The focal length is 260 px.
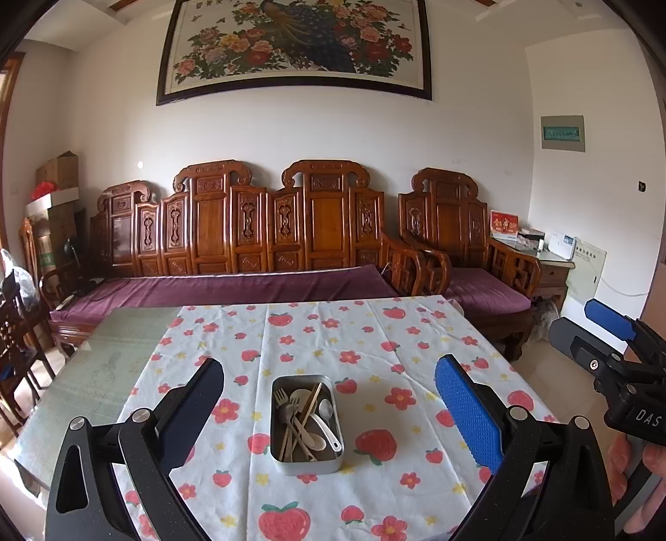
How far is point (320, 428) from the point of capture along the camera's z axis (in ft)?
1.440

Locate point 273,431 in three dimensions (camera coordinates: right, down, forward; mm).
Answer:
(-104, 282, 392)

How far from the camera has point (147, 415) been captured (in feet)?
0.197

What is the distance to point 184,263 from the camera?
1.442 meters

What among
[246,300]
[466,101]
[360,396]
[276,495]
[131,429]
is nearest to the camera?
[131,429]

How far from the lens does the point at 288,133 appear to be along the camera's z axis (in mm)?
1411

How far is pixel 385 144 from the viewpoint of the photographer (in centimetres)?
149.7

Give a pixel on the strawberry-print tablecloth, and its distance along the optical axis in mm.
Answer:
(373, 336), 747 mm

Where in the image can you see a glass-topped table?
(94, 371)

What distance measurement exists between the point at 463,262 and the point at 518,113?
1.398 meters

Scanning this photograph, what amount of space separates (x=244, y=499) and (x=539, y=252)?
2006 millimetres

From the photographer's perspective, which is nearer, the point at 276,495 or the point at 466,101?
the point at 276,495

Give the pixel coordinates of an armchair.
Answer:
(472, 271)

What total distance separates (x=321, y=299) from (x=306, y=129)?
3.330ft

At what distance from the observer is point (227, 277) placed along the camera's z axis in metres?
1.392

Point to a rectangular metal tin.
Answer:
[307,462]

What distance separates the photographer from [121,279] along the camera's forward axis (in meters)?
1.324

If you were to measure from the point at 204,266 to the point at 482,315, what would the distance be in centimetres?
155.5

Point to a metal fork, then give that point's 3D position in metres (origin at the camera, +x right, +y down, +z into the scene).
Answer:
(283,400), at (-0.102, 0.263, 0.484)

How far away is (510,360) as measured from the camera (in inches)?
50.72

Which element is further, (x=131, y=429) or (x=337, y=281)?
(x=337, y=281)

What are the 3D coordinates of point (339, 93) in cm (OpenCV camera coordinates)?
(4.1, -108.8, 135.4)
